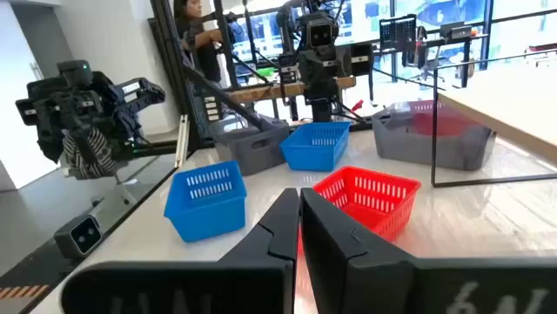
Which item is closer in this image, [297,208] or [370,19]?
[297,208]

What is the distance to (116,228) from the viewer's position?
0.48 metres

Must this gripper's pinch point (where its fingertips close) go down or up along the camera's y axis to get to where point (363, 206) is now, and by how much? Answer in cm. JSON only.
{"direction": "down", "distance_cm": 5.5}

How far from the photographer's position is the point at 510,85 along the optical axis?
1.183 feet

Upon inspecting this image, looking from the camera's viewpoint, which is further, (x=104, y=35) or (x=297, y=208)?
(x=104, y=35)

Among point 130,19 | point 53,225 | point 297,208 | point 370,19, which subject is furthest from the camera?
point 130,19

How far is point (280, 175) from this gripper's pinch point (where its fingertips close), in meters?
0.46

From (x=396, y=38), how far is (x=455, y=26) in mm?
558

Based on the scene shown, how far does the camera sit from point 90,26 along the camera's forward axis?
3248 mm

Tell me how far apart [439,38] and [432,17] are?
0.727 ft

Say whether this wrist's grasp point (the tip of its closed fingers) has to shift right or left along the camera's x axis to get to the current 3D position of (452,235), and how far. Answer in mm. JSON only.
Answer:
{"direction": "right", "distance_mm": 202}

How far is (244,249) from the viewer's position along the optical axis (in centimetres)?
6.2

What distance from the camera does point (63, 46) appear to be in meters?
3.33

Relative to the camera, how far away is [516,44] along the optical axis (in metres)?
2.75

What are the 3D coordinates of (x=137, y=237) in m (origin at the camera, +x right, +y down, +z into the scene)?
(-0.222, 0.127, 0.444)

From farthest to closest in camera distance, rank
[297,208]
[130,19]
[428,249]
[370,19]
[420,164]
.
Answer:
1. [130,19]
2. [370,19]
3. [420,164]
4. [428,249]
5. [297,208]

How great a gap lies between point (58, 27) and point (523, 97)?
14.293 ft

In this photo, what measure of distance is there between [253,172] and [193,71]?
327mm

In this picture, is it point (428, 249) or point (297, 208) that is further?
point (428, 249)

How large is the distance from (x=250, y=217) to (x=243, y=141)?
0.17 m

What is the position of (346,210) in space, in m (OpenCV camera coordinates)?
(0.103, 0.080, 0.422)

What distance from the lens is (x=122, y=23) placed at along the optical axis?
322.4 cm

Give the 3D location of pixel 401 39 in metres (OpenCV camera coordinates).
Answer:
(1.238, -1.169, 2.811)

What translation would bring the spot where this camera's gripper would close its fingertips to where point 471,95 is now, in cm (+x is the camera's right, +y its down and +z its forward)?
(23.0, -9.5, 24.0)

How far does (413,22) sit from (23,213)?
3893 mm

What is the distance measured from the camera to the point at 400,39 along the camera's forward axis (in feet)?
9.22

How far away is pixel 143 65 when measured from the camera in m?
3.38
